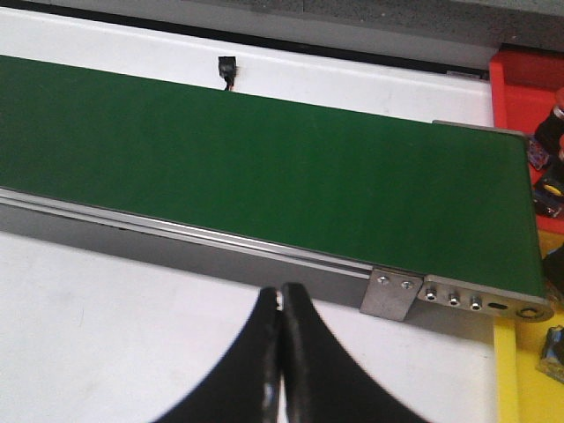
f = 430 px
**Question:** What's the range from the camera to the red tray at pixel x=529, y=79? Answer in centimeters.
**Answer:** 49.8 cm.

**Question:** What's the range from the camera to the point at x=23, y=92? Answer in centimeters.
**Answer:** 40.1 cm.

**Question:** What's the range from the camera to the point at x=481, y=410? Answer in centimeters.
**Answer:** 29.9 cm.

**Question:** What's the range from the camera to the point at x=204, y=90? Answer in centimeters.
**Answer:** 39.8 cm.

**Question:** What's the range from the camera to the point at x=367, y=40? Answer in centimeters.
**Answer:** 52.6 cm.

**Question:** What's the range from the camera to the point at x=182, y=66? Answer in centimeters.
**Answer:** 53.7 cm.

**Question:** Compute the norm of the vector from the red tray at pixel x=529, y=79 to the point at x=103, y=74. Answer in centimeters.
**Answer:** 45.8 cm.

